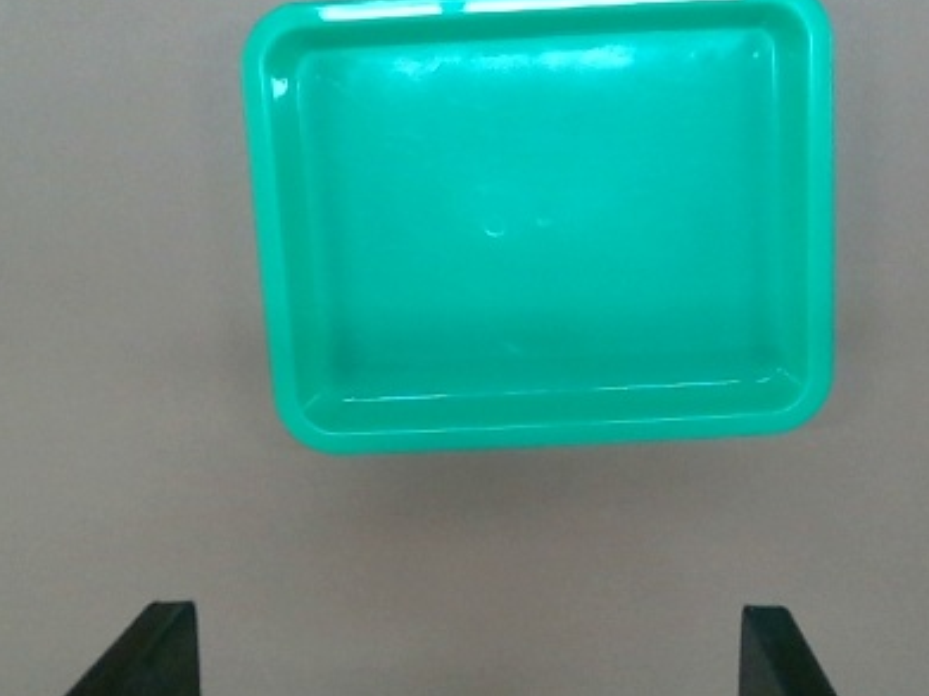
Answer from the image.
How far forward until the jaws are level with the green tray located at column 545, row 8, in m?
around 0.367 m
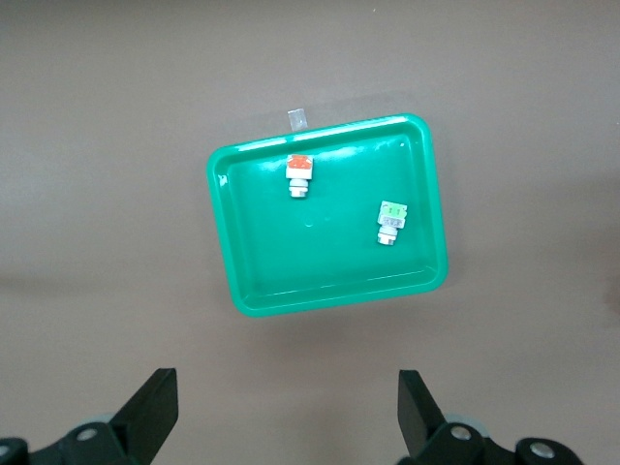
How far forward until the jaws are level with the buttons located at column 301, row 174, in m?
around 0.393 m
